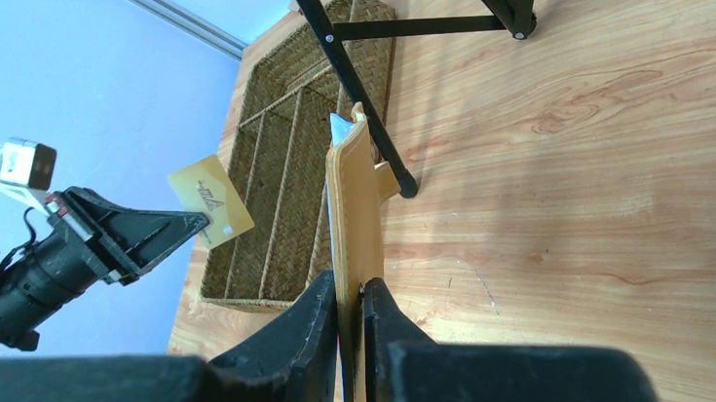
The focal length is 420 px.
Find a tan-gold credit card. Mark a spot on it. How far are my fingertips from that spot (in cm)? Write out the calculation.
Where the fingertips would meet: at (351, 281), depth ≈ 14.9 cm
Tan-gold credit card: at (199, 182), depth ≈ 42.2 cm
Ahead = object depth − fingertip depth = 42.2 − 14.9 = 27.3 cm
Right of the fingertips ≈ -16.6 cm
Down from the fingertips ≈ -6.7 cm
Total distance = √(ahead² + right² + down²) = √(27.3² + (-16.6)² + (-6.7)²) = 32.6 cm
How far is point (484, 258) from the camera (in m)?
0.31
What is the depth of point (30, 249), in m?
0.37
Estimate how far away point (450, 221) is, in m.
0.34
